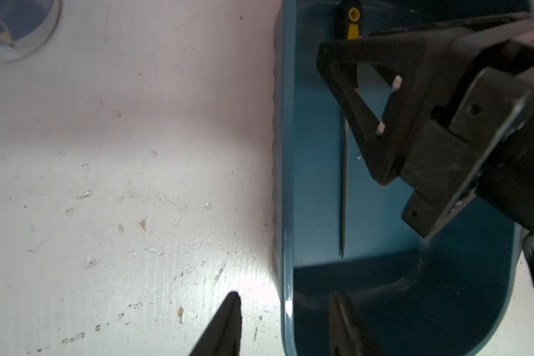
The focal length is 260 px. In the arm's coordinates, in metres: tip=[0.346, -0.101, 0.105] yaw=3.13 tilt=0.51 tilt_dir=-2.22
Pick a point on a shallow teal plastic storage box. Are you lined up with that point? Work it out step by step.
Shallow teal plastic storage box: pixel (429, 296)
Spot straight below the gripper: (242, 229)
Offset right in the picture: about 0.136 m
Offset up in the picture: about -0.053 m
Picture right, in the arm's axes = (cos(yaw), sin(yaw)) = (cos(3.13), sin(3.13)) = (-1.000, 0.012)
Picture up, in the arm's axes = (-sin(yaw), cos(yaw)) = (-0.012, -1.000)
Move = offset right * picture right + offset up * picture up = 0.136 * (-1.000, 0.012) + (-0.053) * (-0.012, -1.000) = (-0.135, 0.055) m
Target = tip + move = (0.346, -0.101) + (-0.135, 0.055) = (0.211, -0.046) m
Length of the move = sqrt((-0.135)^2 + 0.055^2) = 0.146 m
Lined up (within 0.02 m)? 0.146 >= 0.02, so no
